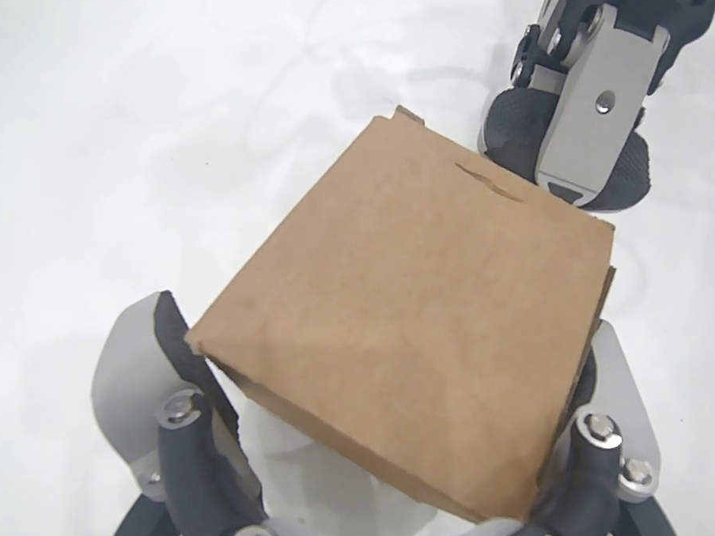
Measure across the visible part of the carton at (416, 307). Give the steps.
Actual span ~ 8.7 cm
Endpoints: (276, 229), (570, 394)
Span in pixels = sqrt((570 - 276)**2 + (394 - 229)**2) = 337 px
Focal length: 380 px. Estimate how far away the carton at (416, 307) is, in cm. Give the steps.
Depth = focal length * actual span / span in pixels = 380 * 8.7 / 337 = 9.8 cm
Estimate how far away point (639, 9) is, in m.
0.09
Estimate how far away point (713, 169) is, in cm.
26.9
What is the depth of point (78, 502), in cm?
12.3
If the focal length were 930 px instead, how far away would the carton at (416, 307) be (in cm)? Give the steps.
Depth = focal length * actual span / span in pixels = 930 * 8.7 / 337 = 24.0 cm
